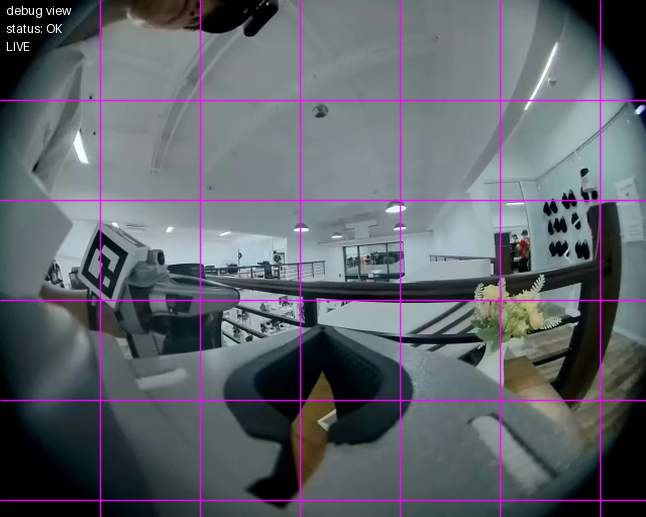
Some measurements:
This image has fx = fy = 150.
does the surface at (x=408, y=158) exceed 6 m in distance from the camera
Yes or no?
no
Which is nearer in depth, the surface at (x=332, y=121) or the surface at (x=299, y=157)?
the surface at (x=332, y=121)
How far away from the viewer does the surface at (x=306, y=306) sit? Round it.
approximately 0.7 m
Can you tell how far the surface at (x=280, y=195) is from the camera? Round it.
approximately 4.1 m
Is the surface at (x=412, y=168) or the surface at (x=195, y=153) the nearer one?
the surface at (x=195, y=153)
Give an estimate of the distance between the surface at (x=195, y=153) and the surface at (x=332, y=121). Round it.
approximately 2.8 m
